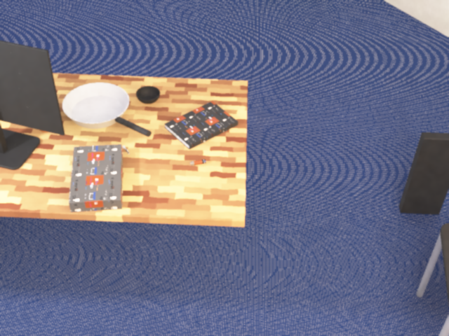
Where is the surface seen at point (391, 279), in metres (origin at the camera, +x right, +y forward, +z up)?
(0.756, 2.909, -0.507)

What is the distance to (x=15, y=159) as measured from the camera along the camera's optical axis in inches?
84.57

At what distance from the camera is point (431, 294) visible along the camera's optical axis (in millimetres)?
2855

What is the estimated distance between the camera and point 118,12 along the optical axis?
4.54m

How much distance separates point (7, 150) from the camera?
218.2 centimetres

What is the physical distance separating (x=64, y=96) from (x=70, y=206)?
23.60 inches

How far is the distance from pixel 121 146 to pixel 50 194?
0.29m

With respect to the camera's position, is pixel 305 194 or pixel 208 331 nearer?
pixel 208 331

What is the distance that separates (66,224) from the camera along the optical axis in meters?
3.10

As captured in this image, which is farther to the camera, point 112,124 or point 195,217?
point 112,124

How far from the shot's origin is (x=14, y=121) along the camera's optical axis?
6.828ft

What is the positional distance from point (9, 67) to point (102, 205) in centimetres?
49.9

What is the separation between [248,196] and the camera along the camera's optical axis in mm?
3266

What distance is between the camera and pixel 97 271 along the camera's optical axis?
9.526ft

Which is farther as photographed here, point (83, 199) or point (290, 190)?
point (290, 190)

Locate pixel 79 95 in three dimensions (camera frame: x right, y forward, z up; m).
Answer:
(-0.540, 2.392, 0.271)

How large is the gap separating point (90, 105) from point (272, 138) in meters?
1.44
